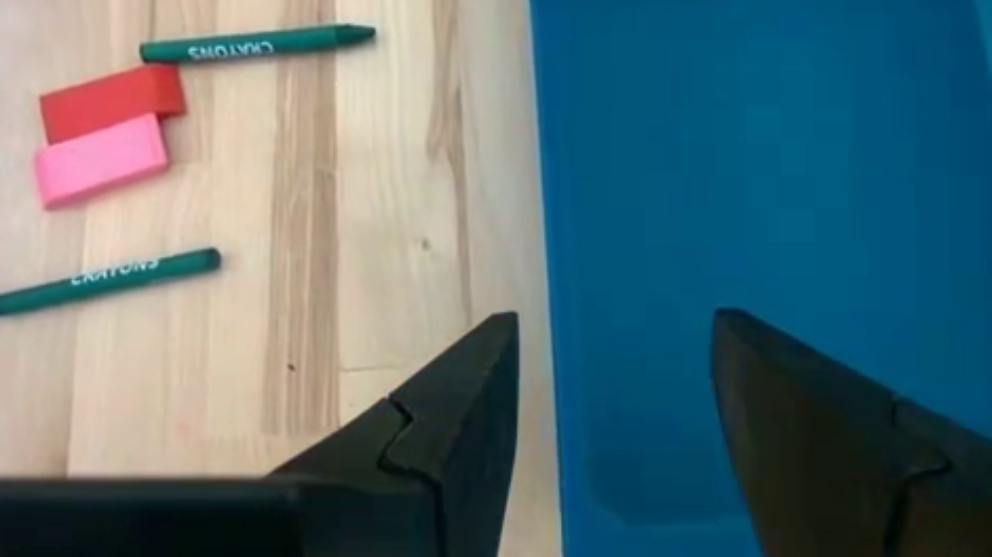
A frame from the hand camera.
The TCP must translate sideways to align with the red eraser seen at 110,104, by 17.2 centimetres left.
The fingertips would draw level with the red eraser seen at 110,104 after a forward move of 15.3 centimetres.
